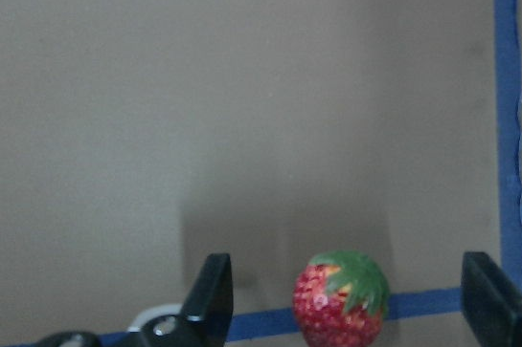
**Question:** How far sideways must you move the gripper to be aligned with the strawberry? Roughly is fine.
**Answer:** 3 mm to the left

